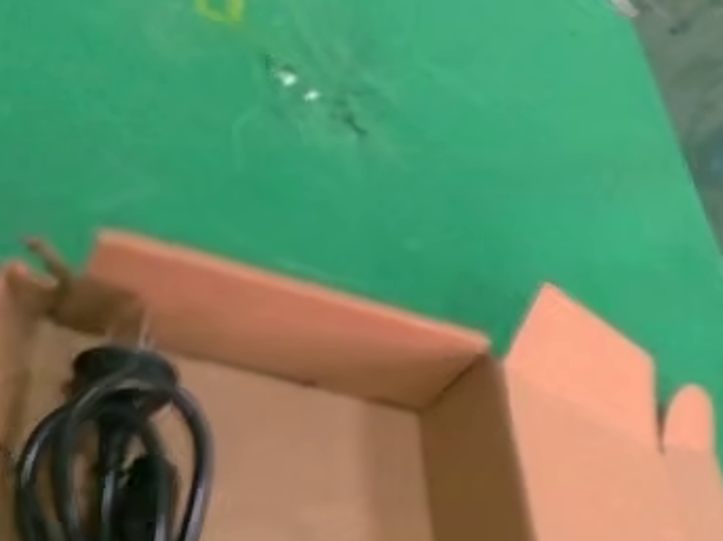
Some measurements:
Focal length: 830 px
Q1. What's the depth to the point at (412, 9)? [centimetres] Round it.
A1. Roughly 58 centimetres from the viewpoint.

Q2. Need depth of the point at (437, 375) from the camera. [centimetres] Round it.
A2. Looks like 37 centimetres.

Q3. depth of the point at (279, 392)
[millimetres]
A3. Estimated at 349 millimetres.

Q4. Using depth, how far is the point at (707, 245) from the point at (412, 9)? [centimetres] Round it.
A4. They're about 29 centimetres apart.

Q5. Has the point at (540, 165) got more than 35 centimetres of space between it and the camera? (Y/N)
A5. Y

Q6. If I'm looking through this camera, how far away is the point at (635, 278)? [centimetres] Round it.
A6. Approximately 57 centimetres.

